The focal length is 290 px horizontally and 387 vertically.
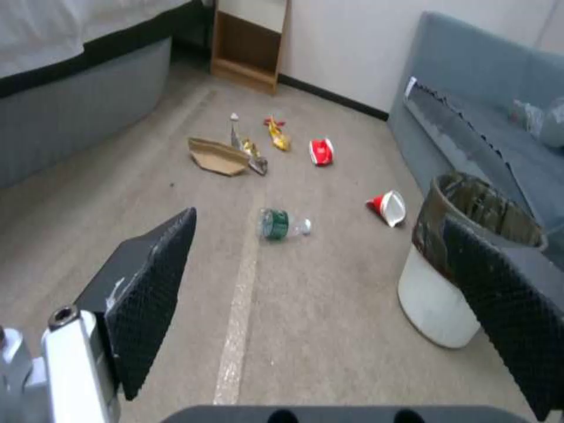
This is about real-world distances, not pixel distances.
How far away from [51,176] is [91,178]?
0.282 feet

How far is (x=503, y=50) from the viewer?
1614 millimetres

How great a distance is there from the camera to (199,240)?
2.351 feet

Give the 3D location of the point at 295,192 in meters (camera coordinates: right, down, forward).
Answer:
(0.045, -0.055, 1.009)

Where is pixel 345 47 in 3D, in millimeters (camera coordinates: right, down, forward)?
(410, -810, 1854)

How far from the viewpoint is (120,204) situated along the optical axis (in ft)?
2.370

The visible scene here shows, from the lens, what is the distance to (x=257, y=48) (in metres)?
1.806

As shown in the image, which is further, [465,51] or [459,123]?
[465,51]

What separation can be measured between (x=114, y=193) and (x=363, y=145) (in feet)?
3.975

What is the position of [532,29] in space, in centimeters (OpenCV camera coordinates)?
(152.4, -84.7, 174.1)

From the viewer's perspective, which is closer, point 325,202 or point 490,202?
point 490,202

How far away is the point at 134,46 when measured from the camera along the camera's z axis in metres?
0.925

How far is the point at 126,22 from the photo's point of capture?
791mm

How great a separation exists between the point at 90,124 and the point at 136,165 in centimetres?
15.4

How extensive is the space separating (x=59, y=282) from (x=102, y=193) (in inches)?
9.76

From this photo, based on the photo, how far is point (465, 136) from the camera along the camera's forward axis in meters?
1.047

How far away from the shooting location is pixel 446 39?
163.1cm

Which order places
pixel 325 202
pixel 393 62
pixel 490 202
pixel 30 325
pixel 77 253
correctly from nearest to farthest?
pixel 30 325 < pixel 77 253 < pixel 490 202 < pixel 325 202 < pixel 393 62

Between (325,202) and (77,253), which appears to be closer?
(77,253)

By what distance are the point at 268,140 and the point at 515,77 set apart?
1504 millimetres

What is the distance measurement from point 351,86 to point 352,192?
40.29 inches

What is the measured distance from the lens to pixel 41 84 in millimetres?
634

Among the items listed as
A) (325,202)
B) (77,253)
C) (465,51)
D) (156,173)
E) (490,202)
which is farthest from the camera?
(465,51)
